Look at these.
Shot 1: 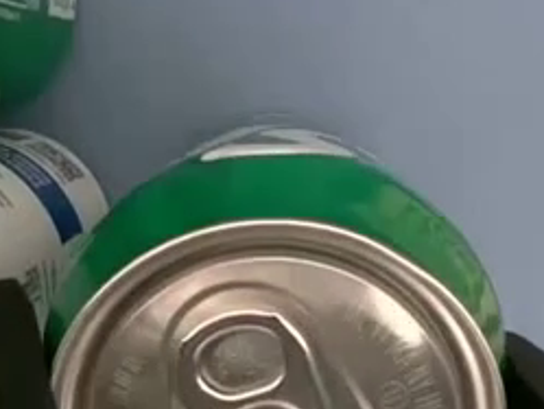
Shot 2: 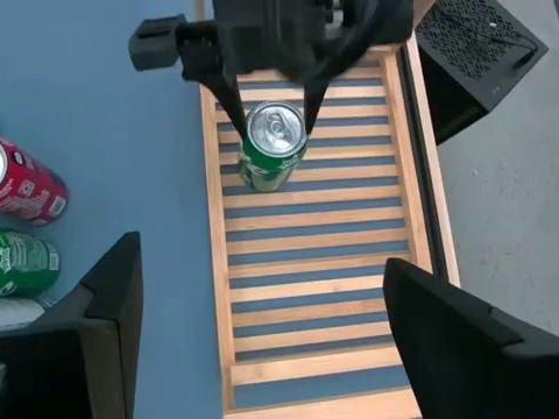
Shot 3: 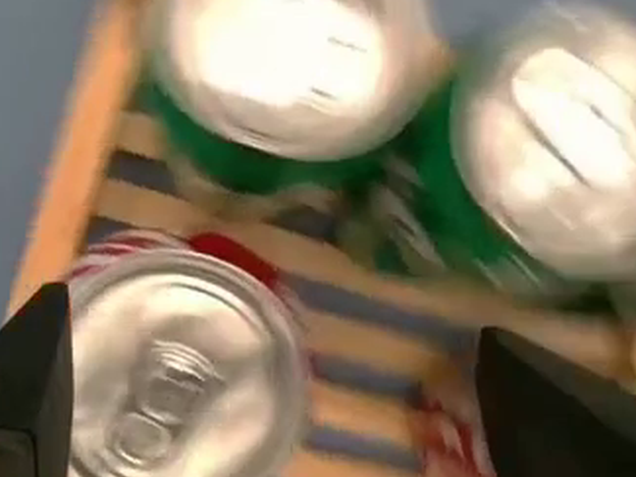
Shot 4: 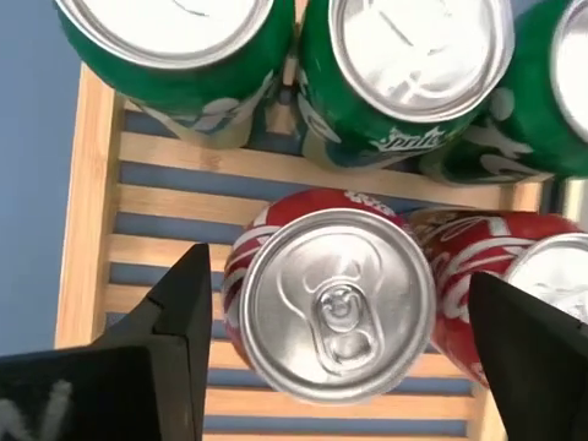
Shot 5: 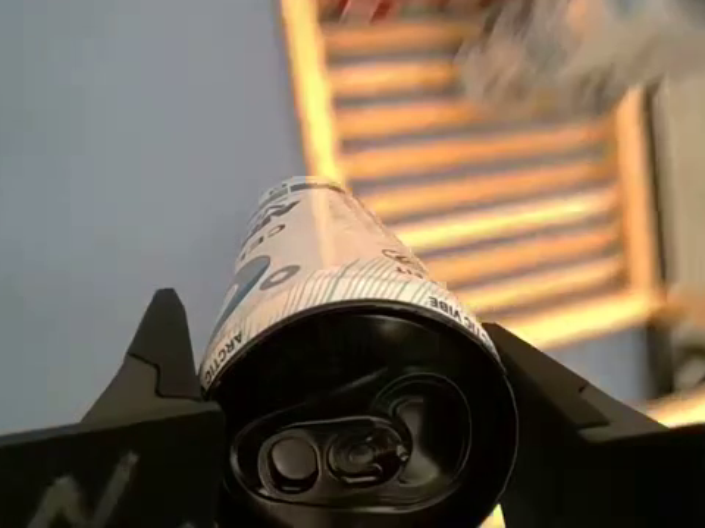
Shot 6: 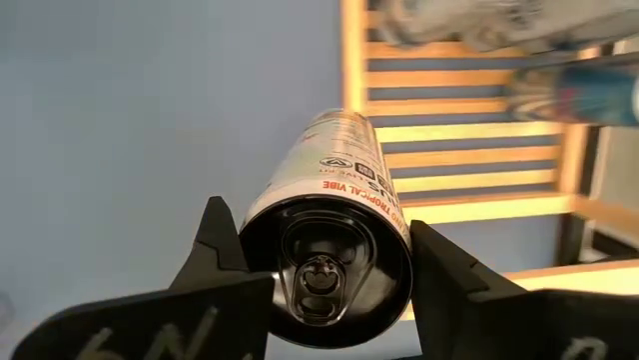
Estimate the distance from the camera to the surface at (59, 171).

About 30.9 centimeters

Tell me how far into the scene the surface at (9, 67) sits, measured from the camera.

About 28.7 centimeters

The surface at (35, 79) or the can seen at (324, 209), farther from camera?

The surface at (35, 79)

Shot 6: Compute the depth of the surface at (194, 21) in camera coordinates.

About 29.5 centimeters

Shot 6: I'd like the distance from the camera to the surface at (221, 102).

About 31.2 centimeters

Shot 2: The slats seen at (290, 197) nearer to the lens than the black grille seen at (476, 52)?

Yes

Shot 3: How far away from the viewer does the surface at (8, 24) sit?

About 23.4 centimeters

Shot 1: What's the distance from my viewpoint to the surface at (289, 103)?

About 18.9 centimeters

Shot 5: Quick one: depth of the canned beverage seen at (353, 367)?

About 7.8 centimeters

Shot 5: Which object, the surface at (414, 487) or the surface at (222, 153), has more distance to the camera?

The surface at (222, 153)

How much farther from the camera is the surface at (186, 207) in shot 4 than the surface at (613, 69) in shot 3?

7.9 centimeters

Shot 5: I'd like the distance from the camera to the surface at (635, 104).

About 35.1 centimeters

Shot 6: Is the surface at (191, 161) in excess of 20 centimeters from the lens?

Yes

